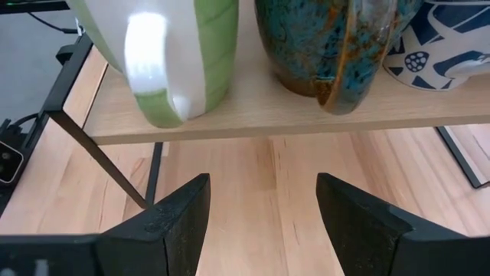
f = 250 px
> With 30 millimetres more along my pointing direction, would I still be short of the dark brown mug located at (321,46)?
yes
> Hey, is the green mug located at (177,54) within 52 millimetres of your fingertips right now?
no
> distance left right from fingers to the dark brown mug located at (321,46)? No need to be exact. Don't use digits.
right: thirty-three millimetres
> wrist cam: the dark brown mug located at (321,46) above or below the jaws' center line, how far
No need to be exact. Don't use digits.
up: fifty-six millimetres
